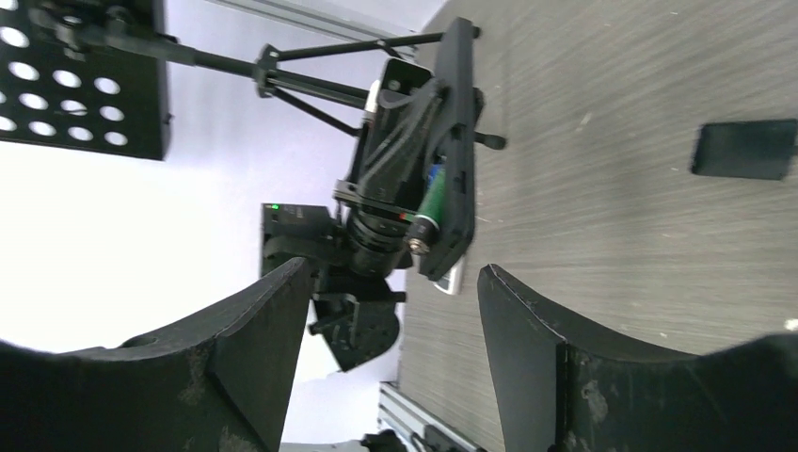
> Give the coordinates of the small dark green cylindrical battery relative to where the fingertips meet when the gripper is closed, in inches, camera axes x right, y down, z forward.
[0.5, -0.7, 0.0]
